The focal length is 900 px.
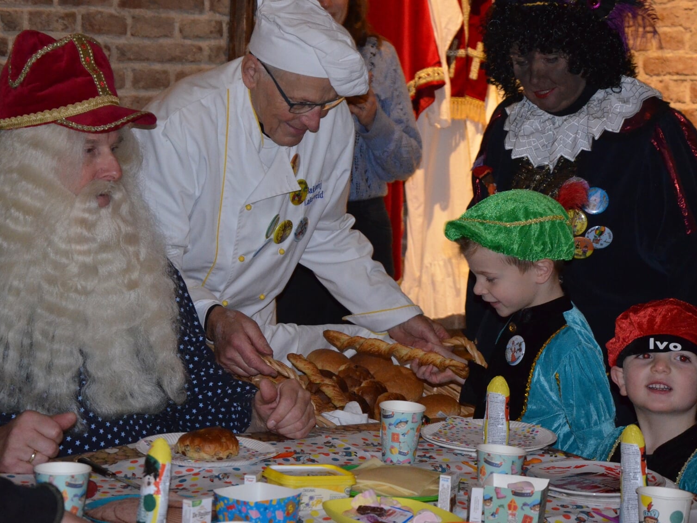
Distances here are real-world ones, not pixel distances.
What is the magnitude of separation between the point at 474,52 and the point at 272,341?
113 inches

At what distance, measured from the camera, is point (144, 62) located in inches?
163

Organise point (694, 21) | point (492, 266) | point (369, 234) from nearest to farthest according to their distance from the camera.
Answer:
point (492, 266) < point (369, 234) < point (694, 21)

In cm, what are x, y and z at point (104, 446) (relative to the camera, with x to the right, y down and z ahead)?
(-57, 43, 210)

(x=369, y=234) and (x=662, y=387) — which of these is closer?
(x=662, y=387)

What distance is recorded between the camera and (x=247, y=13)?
13.7 feet

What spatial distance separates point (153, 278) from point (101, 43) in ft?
6.89

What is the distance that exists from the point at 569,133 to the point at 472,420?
1.24 meters

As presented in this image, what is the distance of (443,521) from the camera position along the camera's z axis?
1365mm

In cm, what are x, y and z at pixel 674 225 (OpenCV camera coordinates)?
(103, -11, 284)

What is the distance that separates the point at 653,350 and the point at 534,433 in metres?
0.40

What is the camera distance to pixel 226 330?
2.49m

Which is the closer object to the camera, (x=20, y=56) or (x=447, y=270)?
(x=20, y=56)

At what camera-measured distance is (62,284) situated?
85.8 inches

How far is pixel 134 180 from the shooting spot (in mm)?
2434

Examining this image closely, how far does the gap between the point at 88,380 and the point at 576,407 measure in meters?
1.25

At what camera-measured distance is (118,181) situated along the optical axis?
2.30 m

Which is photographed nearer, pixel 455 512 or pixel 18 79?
pixel 455 512

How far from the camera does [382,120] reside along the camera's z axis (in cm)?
393

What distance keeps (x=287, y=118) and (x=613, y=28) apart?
1.15 metres

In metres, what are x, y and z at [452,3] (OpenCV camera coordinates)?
(0.58, -1.44, 5.02)

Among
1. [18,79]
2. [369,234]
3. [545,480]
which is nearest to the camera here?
[545,480]

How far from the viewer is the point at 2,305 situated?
2110 millimetres
